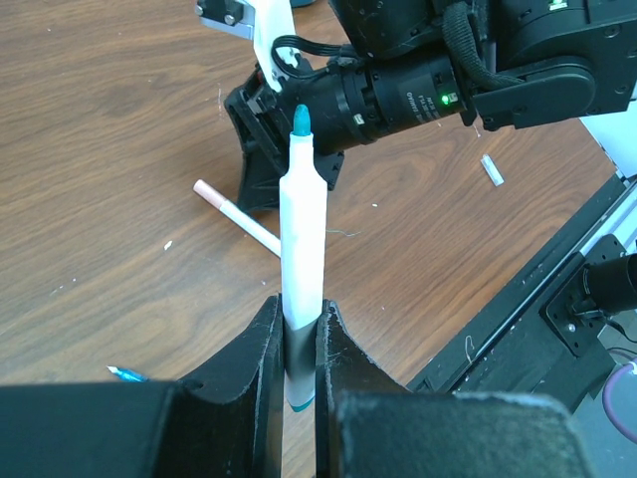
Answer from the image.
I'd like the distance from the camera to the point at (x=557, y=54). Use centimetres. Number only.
18.5
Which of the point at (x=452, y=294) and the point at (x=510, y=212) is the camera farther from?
point at (x=510, y=212)
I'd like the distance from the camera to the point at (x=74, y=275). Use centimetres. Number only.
29.7
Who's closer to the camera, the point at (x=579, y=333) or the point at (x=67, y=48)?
point at (x=67, y=48)
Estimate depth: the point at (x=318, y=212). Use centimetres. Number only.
10.5
